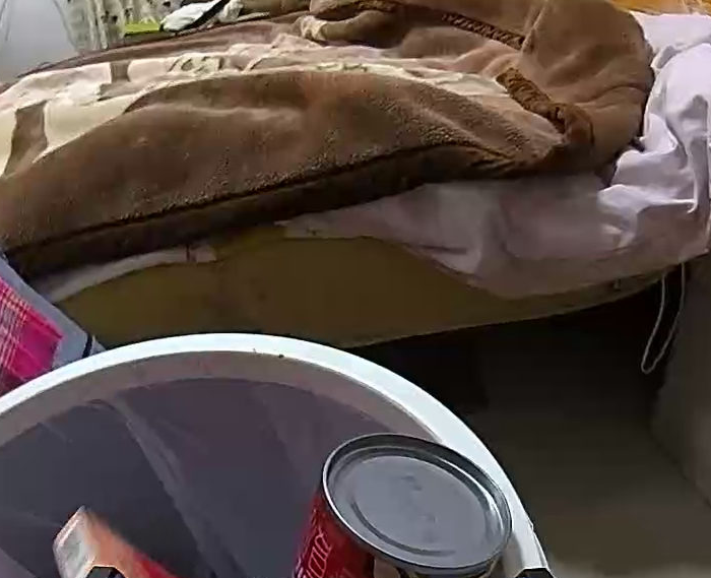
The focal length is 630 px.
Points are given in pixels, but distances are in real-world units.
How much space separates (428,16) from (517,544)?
46.32 inches

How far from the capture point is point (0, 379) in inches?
14.82

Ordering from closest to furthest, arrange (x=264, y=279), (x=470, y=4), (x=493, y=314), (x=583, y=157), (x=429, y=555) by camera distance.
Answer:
(x=429, y=555) < (x=583, y=157) < (x=264, y=279) < (x=493, y=314) < (x=470, y=4)

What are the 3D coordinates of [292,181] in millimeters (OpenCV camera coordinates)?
(-61, -107, 612)

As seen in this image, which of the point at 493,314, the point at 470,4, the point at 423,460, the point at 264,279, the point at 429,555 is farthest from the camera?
the point at 470,4

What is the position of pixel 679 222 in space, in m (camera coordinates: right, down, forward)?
(0.311, -0.077, 0.549)

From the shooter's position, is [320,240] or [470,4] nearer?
[320,240]

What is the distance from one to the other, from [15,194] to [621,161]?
2.061 feet

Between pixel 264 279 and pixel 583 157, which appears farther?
pixel 264 279

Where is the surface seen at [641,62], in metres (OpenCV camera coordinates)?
(0.342, -0.289, 0.670)

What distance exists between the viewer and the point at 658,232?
557mm

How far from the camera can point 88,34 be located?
2.360 meters

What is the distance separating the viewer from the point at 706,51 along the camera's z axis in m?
0.563

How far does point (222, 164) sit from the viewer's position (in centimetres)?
61.9

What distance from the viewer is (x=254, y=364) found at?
0.241 meters

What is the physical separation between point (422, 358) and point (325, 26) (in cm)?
84.1

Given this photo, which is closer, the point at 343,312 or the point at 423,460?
the point at 423,460

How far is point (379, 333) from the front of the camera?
2.260 ft

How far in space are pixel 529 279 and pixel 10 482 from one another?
509mm

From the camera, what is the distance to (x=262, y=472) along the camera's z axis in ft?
0.836

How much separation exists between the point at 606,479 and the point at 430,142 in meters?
0.522

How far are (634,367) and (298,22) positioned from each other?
1.306 m

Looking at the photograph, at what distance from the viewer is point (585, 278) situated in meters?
0.601
